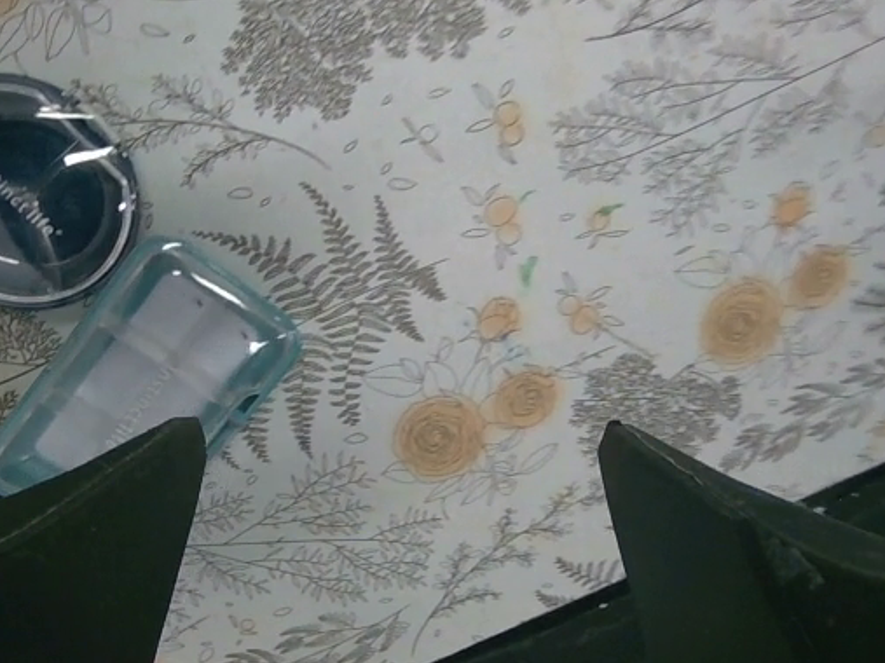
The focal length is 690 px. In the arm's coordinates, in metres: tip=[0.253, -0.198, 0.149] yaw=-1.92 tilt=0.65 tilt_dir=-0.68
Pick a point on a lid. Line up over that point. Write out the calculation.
Lid: pixel (9, 182)
Where the gripper would land: (328, 317)
Offset right in the image: about -0.104 m
Offset up in the image: about 0.052 m
Image right, in the arm's axes = (cos(yaw), sin(yaw)) = (cos(-1.92), sin(-1.92)) = (-0.342, -0.940)
Image up, in the arm's axes = (-sin(yaw), cos(yaw)) = (0.940, -0.342)
Move = offset right * image right + offset up * image up = -0.104 * (-0.342, -0.940) + 0.052 * (0.940, -0.342) = (0.084, 0.080) m
Target = tip + move = (0.253, -0.198) + (0.084, 0.080) = (0.337, -0.118) m
Distance to move = sqrt(0.084^2 + 0.080^2) = 0.116 m
Lined up before moving (within 0.02 m)? 0.116 >= 0.02, so no
